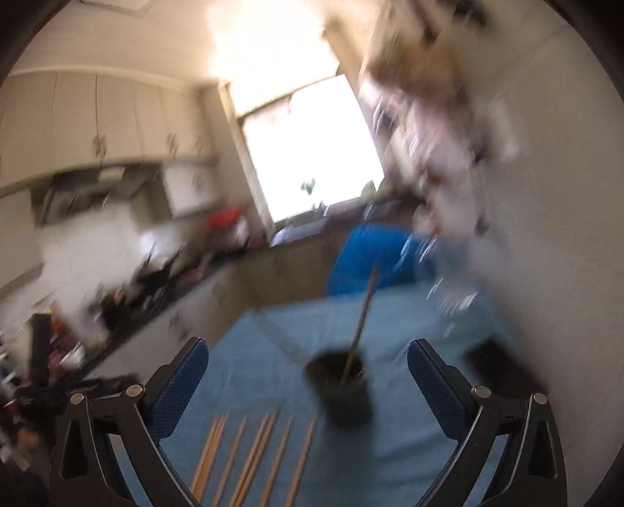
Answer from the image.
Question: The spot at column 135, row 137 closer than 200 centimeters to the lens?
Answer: Yes.

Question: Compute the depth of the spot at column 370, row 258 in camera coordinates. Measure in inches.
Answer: The spot at column 370, row 258 sits about 34.2 inches away.

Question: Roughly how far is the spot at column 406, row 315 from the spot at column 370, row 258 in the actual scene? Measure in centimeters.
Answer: About 40.5 centimeters, straight-line.

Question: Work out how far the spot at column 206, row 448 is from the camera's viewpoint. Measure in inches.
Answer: I'd say 11.1 inches.

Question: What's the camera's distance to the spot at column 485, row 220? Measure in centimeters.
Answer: It's 54.5 centimeters away.

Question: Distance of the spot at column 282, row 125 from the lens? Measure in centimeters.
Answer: The depth is 194.5 centimeters.

